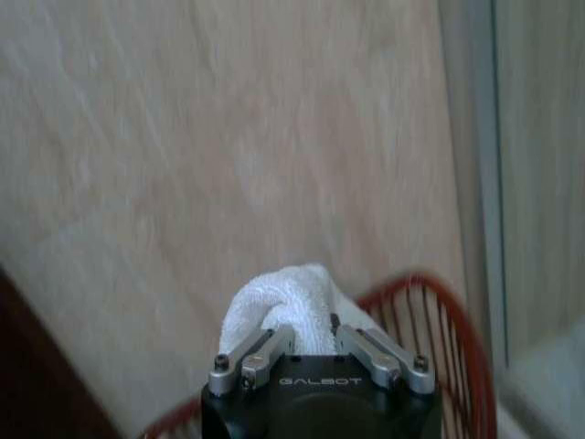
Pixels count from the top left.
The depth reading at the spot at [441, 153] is 34.0 cm.
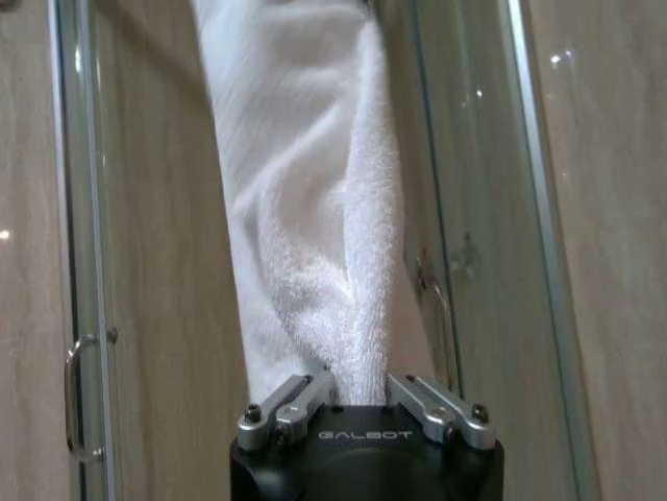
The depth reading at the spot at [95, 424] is 49.5 cm.
